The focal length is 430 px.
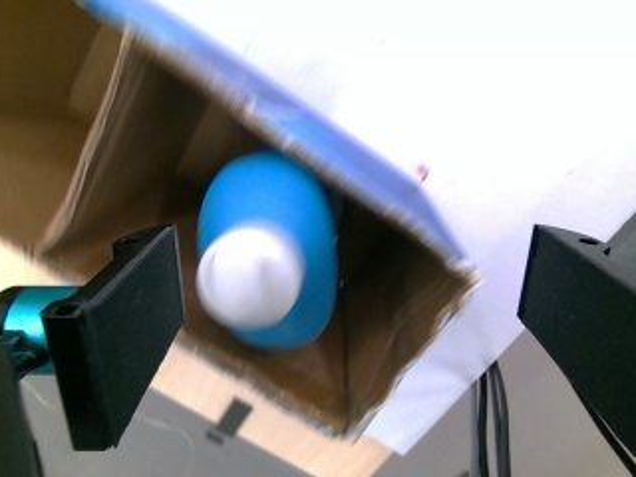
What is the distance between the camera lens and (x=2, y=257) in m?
0.369

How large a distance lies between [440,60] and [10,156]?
0.261m

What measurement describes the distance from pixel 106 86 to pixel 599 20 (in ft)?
1.101

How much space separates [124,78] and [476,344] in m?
0.319

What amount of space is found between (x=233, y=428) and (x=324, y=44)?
0.346 metres

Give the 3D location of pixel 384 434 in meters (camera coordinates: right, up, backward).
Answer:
(0.060, -0.178, -0.391)

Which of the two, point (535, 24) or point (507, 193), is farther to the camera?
point (507, 193)

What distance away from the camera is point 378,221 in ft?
1.063

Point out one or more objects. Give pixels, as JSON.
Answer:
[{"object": "bottle", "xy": [277, 225]}]

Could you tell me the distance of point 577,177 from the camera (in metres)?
0.309

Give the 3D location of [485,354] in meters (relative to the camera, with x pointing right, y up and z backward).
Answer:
(0.139, -0.097, -0.358)

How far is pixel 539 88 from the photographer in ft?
0.957

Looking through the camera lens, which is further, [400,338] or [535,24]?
[535,24]

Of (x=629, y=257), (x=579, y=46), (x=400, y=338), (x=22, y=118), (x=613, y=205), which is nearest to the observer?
(x=400, y=338)

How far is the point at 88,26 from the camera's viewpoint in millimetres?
287

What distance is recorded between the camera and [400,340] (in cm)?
19.1

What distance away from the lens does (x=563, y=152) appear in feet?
0.998

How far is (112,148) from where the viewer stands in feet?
0.565
